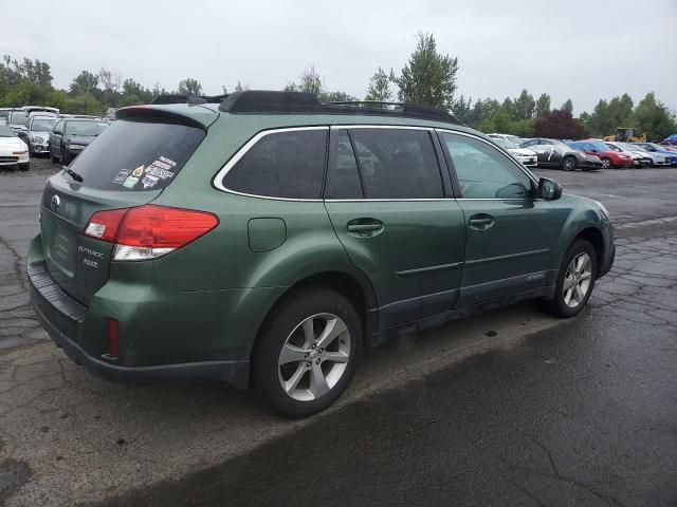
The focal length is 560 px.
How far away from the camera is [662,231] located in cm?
1030

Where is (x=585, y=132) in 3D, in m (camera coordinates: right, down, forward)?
(27.59, -13.53, 62.38)

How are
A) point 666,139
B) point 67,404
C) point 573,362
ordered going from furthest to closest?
1. point 666,139
2. point 573,362
3. point 67,404

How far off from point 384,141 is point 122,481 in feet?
7.75

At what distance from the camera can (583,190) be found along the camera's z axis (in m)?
17.8

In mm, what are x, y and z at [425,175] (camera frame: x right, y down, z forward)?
(577, -514, 3689)

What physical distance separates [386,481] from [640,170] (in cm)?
3360

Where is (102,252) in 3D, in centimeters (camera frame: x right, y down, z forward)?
(-110, 0, 260)

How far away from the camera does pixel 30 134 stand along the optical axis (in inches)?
813

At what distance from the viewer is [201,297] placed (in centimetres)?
261

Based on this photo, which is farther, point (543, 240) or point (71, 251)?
point (543, 240)

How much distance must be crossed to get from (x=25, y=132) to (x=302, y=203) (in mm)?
22553

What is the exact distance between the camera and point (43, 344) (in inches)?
154

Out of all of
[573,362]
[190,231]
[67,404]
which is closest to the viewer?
[190,231]

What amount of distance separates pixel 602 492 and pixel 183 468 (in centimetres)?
196

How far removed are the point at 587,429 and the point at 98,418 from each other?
270cm

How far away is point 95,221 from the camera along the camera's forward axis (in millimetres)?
2664

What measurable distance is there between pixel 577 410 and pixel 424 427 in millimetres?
988

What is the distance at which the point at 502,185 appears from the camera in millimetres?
4250

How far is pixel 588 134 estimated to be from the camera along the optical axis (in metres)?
63.8

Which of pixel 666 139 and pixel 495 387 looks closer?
pixel 495 387

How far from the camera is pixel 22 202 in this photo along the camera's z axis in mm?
10383
